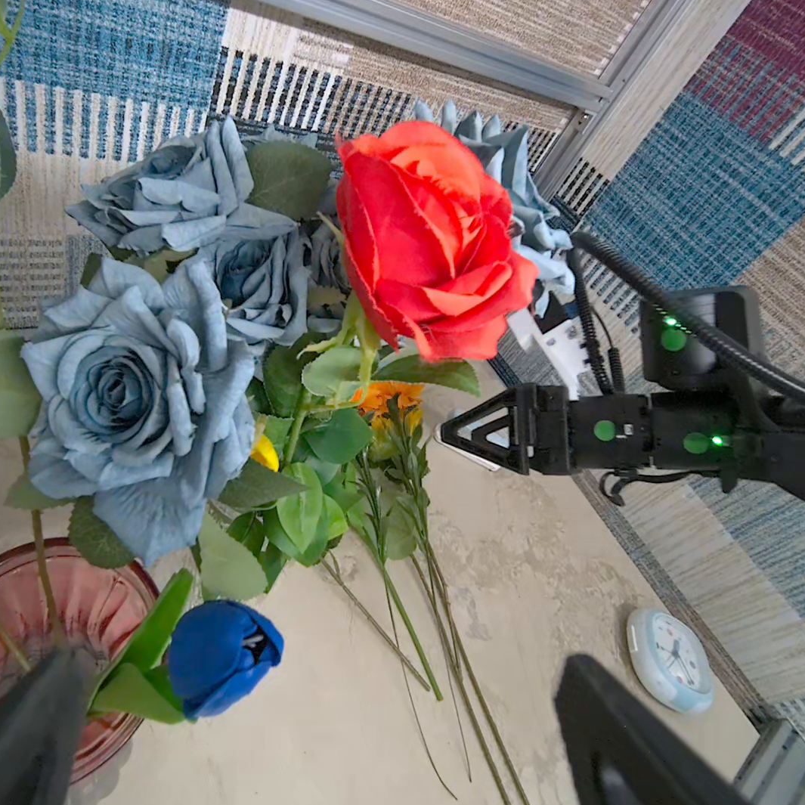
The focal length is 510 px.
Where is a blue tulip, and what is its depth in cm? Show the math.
Location: (226, 648)
Endpoints: (172, 685), (265, 618)
Apparent span = sqrt((265 - 172)**2 + (685 - 618)**2) = 115 px
Actual span ~ 4.0 cm
Depth = focal length * actual span / apparent span = 510 * 4.0 / 115 = 17.7 cm
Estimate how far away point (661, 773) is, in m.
0.071
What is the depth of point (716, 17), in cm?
62.9
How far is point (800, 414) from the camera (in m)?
0.316
